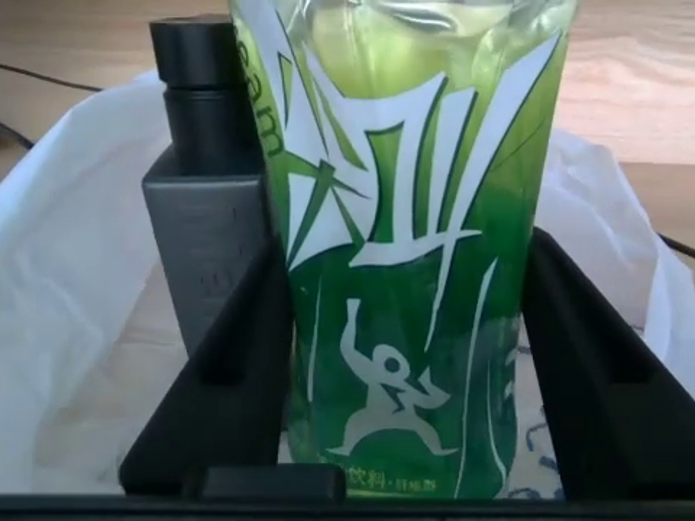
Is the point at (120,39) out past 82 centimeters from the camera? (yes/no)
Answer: no
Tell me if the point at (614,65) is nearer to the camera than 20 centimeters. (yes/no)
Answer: no
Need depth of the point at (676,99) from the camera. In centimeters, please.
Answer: 36.0 centimeters
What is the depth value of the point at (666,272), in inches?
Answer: 6.8 inches
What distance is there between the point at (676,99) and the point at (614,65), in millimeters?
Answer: 58 millimeters
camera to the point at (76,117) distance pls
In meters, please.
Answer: 0.149 meters
